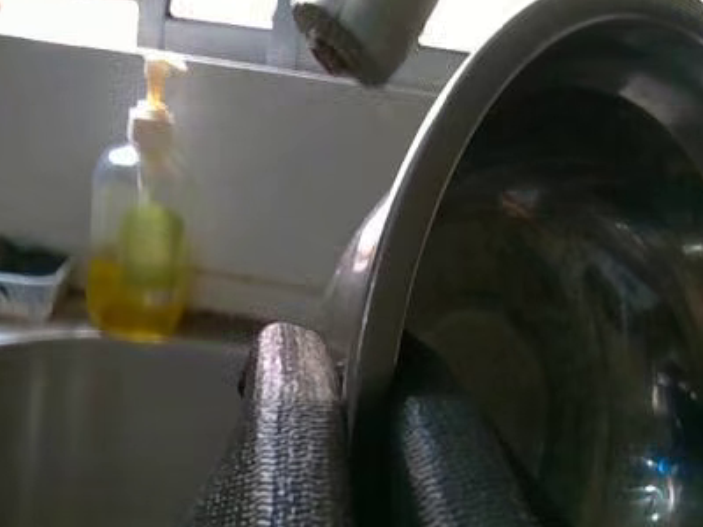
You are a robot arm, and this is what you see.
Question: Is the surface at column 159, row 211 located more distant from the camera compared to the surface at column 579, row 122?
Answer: Yep.

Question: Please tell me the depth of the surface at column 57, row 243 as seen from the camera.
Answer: 21.2in.

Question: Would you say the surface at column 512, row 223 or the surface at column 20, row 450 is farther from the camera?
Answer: The surface at column 20, row 450.

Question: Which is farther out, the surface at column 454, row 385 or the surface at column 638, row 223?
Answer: The surface at column 638, row 223.

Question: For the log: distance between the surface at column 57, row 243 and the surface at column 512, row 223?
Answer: 18.1in.

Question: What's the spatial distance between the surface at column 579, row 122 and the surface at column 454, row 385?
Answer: 3.7in.

